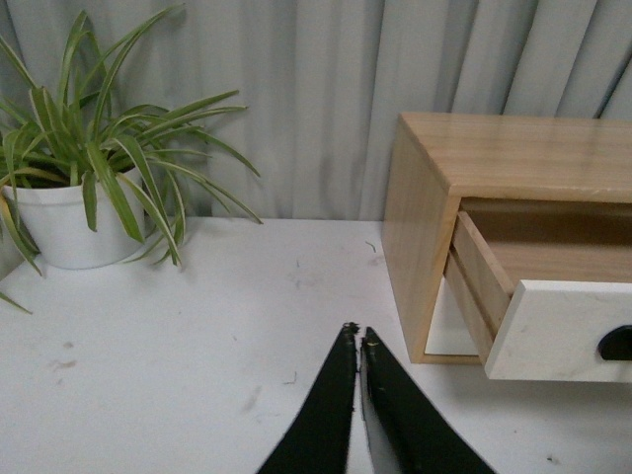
Query: Give me the range from the camera to the surface at (54, 266). No need to be exact.
Result: 559 millimeters.
Query: Taking 400 millimeters as the threshold, is the surface at (280, 258) beyond it from the camera?
Result: Yes.
Query: Which is farther away in this picture, the surface at (110, 120) or the surface at (400, 246)?
Result: The surface at (110, 120).
Query: How far does the camera sit from the surface at (125, 444)? No need to be exact.
Result: 342 millimeters.
